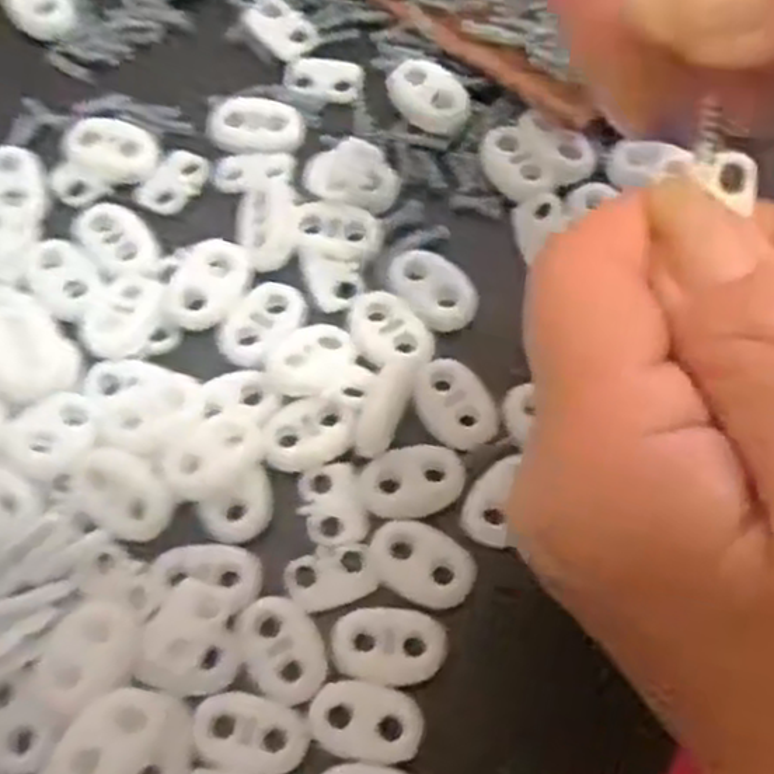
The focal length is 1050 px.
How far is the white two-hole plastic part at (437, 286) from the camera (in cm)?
24.3
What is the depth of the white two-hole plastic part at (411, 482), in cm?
22.4
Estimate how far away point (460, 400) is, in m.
0.228
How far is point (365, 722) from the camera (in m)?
0.203
